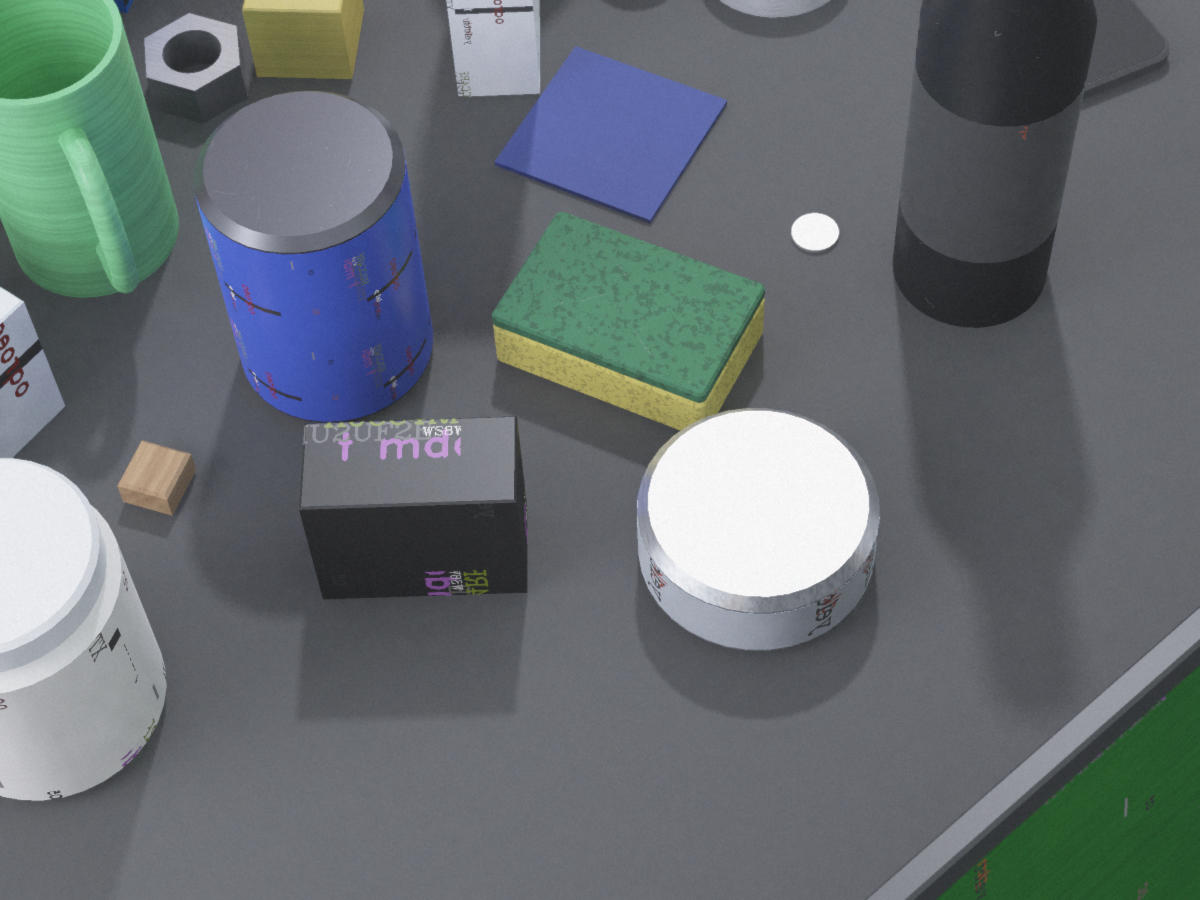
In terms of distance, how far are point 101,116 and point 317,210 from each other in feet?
0.350

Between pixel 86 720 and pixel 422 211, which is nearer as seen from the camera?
pixel 86 720

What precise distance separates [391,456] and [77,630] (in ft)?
0.409

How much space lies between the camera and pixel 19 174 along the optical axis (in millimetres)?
853

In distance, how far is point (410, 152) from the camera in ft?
3.114

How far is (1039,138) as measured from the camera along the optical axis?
0.802 meters

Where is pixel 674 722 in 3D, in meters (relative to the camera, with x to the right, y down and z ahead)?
(0.026, 0.094, 0.800)

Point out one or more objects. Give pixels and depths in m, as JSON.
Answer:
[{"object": "block", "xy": [157, 477], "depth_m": 0.848}, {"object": "sponge", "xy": [629, 322], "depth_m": 0.860}]

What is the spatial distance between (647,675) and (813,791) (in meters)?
0.072

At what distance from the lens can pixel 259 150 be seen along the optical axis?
0.807m

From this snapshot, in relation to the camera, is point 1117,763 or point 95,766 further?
point 95,766

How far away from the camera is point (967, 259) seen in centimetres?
85.6

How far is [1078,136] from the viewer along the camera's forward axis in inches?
37.06

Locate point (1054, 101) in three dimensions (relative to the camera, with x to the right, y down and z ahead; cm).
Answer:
(15.5, -11.9, 78.9)

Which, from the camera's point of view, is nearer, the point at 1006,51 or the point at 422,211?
the point at 1006,51

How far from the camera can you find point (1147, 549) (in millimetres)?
832

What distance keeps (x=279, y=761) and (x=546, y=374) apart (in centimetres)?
18.2

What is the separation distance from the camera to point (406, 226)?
2.679 feet
